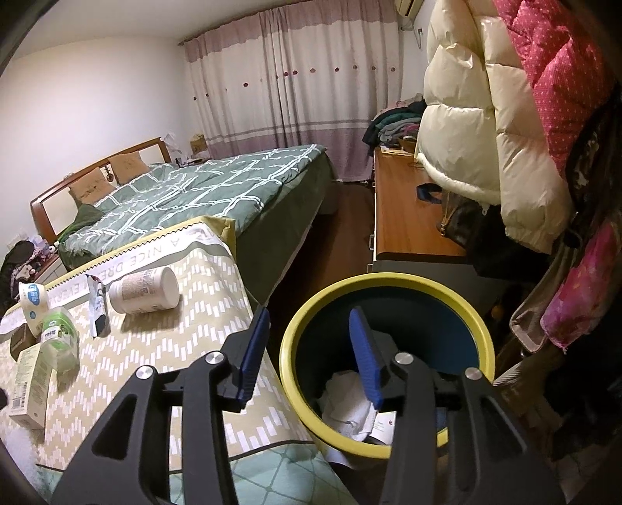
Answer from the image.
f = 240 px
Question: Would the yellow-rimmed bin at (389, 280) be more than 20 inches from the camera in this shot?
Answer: No

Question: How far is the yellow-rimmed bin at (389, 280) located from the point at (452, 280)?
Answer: 14.2 inches

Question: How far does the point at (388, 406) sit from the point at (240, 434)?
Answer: 4.6 inches

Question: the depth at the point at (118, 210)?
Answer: 52.6 inches

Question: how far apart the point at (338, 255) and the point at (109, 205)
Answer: 77.1 inches

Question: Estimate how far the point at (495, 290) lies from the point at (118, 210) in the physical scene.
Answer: 83.9 inches

